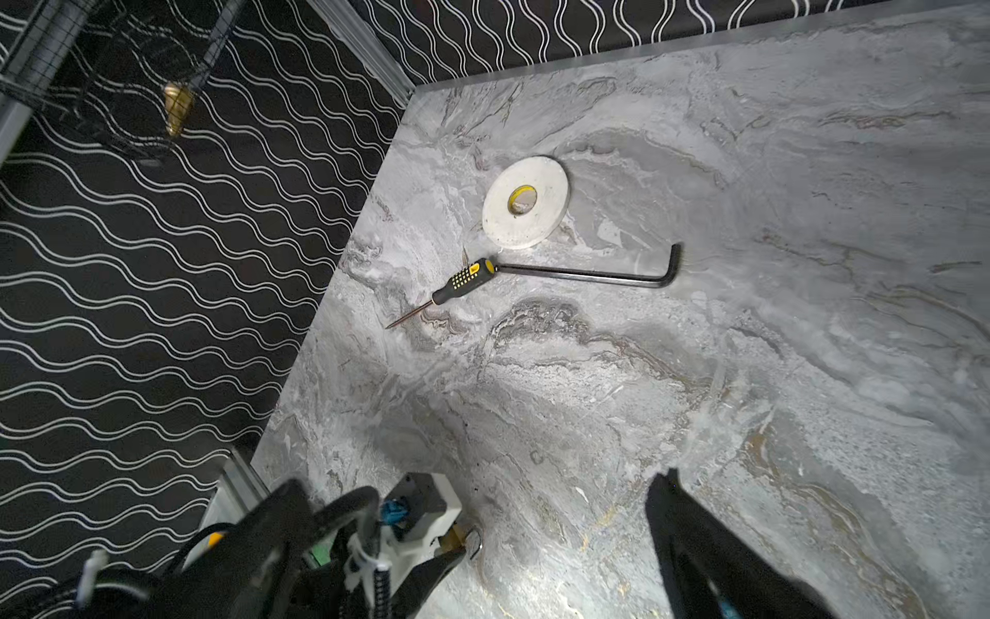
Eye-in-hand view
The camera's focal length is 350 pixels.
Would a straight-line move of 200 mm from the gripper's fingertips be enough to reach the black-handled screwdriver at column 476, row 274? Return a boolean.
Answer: False
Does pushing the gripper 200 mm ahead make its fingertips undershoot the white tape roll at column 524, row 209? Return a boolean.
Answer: True
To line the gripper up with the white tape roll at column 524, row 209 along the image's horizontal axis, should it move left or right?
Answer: right
